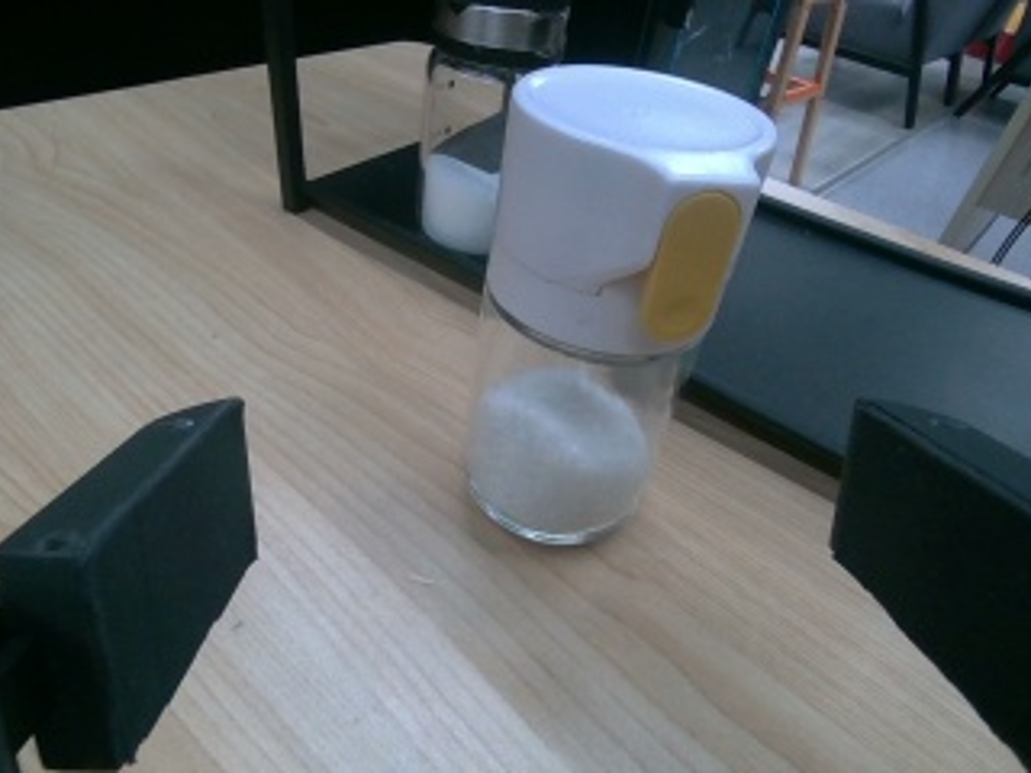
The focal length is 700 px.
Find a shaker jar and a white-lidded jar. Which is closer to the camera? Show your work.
Shaker jar: pixel (497, 40), depth: about 26.8 cm
White-lidded jar: pixel (639, 152), depth: about 13.2 cm
Depths: 13.2 < 26.8
Answer: white-lidded jar
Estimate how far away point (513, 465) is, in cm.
19.7
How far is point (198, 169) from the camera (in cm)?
39.5
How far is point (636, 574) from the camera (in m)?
0.21
